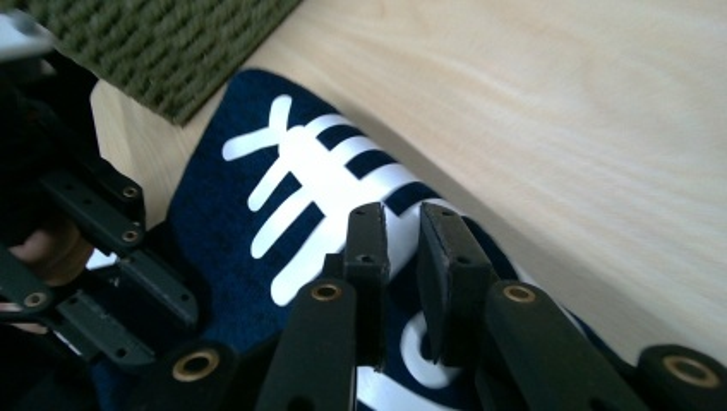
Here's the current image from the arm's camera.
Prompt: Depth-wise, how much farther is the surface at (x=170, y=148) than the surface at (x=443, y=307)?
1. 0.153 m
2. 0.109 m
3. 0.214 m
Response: 3

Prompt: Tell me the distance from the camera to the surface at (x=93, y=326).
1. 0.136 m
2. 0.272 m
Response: 1

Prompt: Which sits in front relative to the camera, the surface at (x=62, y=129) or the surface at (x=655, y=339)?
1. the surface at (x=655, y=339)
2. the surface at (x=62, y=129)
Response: 1

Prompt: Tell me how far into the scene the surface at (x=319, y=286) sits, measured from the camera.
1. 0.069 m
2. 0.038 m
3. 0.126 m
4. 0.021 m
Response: 1

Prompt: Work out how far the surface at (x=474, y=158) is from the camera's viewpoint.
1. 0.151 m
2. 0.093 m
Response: 1

